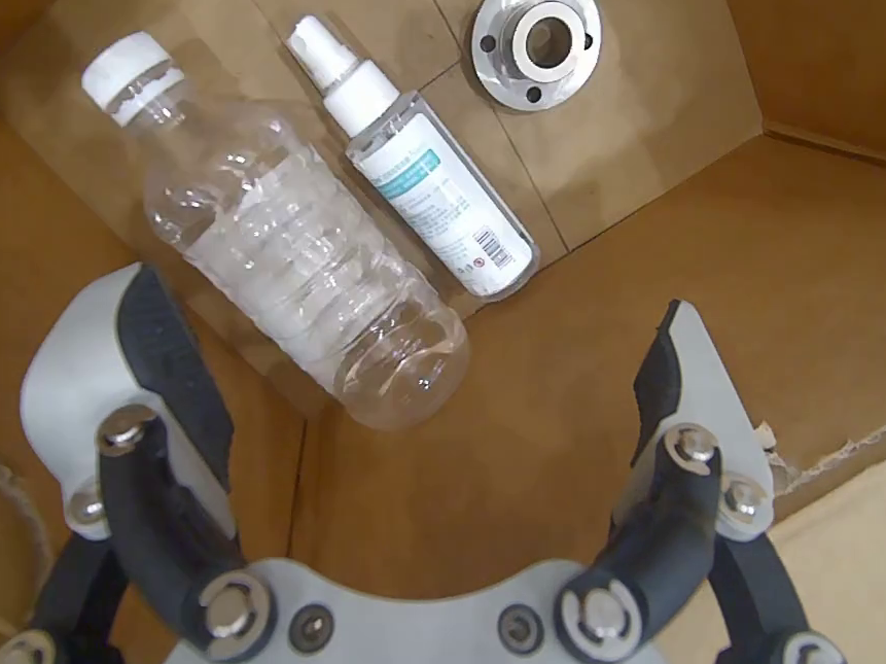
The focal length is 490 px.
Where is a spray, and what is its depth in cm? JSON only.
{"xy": [424, 180], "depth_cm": 20.1}
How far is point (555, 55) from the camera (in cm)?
20.6
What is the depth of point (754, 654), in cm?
6.5
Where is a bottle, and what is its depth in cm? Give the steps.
Pixel: (295, 248)
Edge pixels: (121, 39), (422, 419)
Apparent size = √((422 − 121)² + (419 − 39)²) = 485 px
True size ≈ 19.3 cm
Depth = focal length × true size ÷ apparent size = 490 × 19.3 ÷ 485 = 19.5 cm
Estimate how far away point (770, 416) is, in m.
0.144
